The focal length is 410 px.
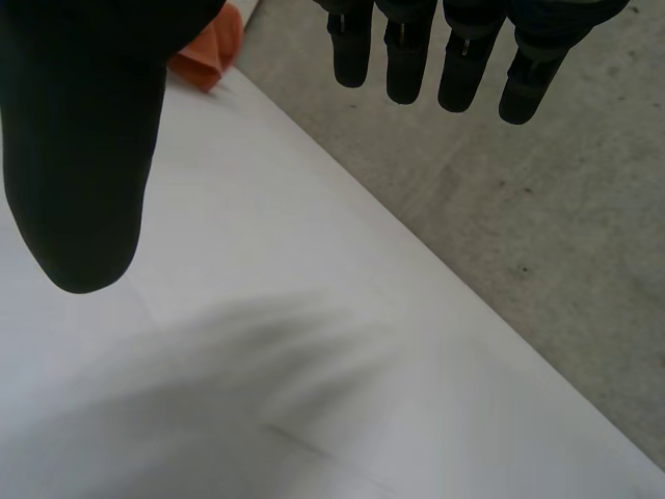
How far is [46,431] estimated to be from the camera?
0.141 metres

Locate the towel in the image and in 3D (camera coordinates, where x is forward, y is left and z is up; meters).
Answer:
(206, 50), at (0.591, 0.178, 0.284)

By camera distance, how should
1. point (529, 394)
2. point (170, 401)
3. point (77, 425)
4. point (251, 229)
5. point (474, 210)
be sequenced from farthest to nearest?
point (474, 210), point (529, 394), point (251, 229), point (170, 401), point (77, 425)

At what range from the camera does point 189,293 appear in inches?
9.38

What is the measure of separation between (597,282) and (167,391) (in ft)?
1.907

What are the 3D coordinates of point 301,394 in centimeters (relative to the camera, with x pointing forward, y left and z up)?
(22.9, 1.5, -8.3)

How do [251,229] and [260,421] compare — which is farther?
[251,229]

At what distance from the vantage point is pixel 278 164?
0.538m

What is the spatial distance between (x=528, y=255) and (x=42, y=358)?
0.608 m

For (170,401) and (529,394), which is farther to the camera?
(529,394)

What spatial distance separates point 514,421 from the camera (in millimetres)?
360

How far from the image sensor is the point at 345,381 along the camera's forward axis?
262 millimetres

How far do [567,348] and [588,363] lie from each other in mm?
30

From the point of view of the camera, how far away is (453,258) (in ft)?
2.199

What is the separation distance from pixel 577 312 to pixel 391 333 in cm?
37.1

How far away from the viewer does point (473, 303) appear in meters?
0.589

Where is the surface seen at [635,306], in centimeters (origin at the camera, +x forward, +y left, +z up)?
(53.6, -40.5, -7.9)

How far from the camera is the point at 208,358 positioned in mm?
210
